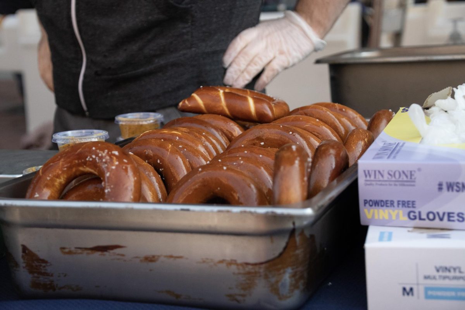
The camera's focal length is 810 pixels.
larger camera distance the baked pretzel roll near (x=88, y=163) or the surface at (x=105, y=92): the surface at (x=105, y=92)
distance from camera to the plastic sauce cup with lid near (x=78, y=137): 108.2 cm
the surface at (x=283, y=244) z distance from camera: 77.6 cm
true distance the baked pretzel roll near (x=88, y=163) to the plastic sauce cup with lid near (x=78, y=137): 23.0 cm
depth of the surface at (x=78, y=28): 138.7 cm
